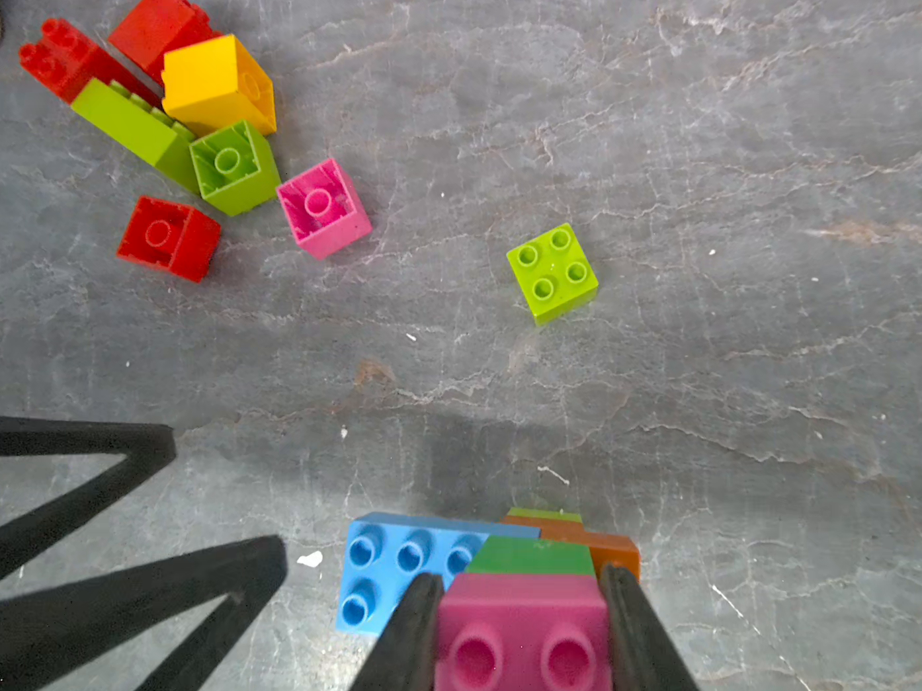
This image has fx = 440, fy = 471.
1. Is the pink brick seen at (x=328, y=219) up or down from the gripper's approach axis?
Up
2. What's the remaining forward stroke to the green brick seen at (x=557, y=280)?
12.6 cm
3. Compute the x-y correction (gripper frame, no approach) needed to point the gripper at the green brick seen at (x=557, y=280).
Right by 1.5 cm, up by 2.2 cm
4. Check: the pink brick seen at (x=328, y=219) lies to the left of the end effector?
Yes
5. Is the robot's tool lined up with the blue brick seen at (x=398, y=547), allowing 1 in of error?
No
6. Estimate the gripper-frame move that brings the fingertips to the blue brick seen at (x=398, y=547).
Left by 4.0 cm, down by 3.2 cm, forward by 3.7 cm
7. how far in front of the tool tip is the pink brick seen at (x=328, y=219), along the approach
15.5 cm
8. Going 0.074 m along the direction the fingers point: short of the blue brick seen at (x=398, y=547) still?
No
